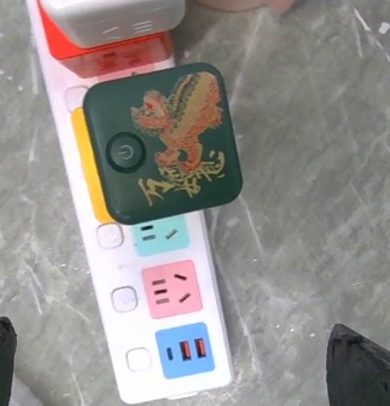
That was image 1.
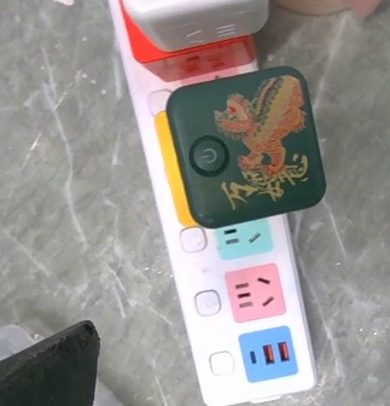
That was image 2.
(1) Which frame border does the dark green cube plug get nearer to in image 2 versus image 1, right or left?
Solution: right
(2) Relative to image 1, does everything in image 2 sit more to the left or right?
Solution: right
